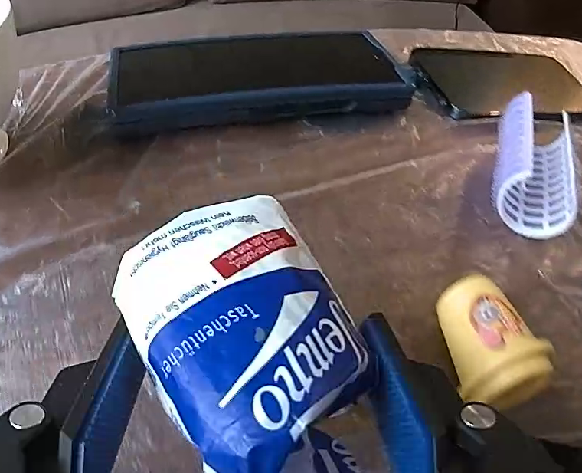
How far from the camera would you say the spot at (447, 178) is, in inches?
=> 8.4 in.
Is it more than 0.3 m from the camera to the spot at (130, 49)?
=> No.
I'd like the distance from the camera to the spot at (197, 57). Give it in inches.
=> 8.9 in.
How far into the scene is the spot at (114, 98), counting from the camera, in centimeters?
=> 19.8 cm.
